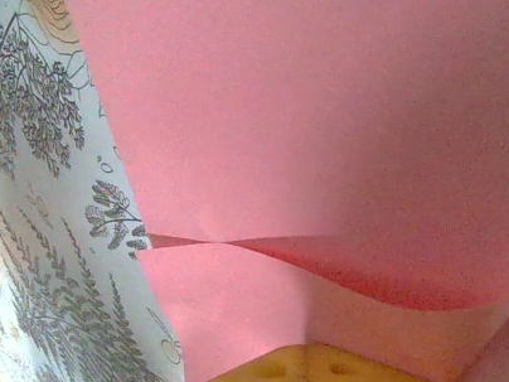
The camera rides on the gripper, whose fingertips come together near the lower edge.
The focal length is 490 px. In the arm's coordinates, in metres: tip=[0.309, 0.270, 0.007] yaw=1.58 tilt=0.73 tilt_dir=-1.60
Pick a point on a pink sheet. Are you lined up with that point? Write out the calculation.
Pink sheet: pixel (339, 67)
Going straight down, the gripper lands at: (312, 367)
Offset right in the image ≈ 0.007 m
Offset up in the image ≈ 0.057 m
Image right, in the arm's axes = (cos(yaw), sin(yaw)) = (cos(1.58), sin(1.58)) = (-0.009, 1.000)
Image up, in the arm's axes = (-sin(yaw), cos(yaw)) = (-1.000, -0.009)
Move = offset right * image right + offset up * image up = 0.007 * (-0.009, 1.000) + 0.057 * (-1.000, -0.009) = (-0.057, 0.006) m
Goal = tip + move = (0.309, 0.270) + (-0.057, 0.006) = (0.252, 0.276) m
Distance to move = sqrt((-0.057)^2 + 0.006^2) = 0.057 m
Lined up (within 0.02 m)? 0.057 >= 0.02, so no
